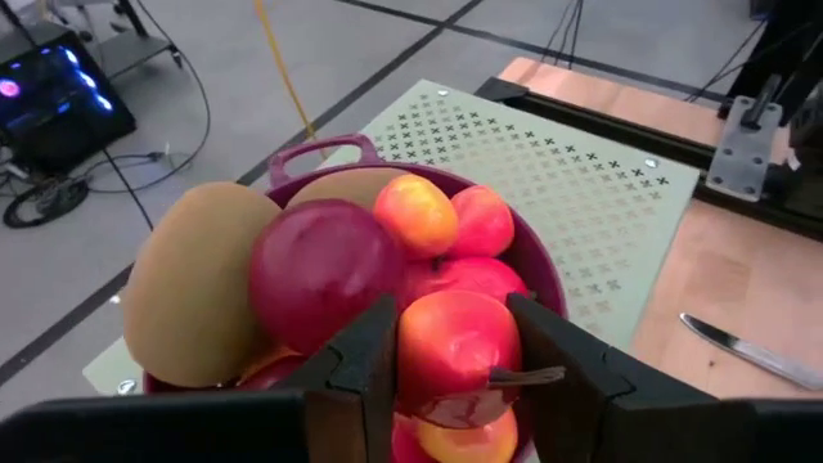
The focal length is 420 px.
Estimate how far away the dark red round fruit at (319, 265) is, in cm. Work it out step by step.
True size ≈ 4.2 cm
Edges: (256, 313), (377, 221)
Size in the image = √((377 - 256)² + (313 - 221)²) = 152 px
Depth = focal length · true size / size in the image = 420 · 4.2 / 152 = 11.6 cm
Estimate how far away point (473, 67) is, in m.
2.211
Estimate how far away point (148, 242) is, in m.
0.137
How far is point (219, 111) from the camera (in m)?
2.128
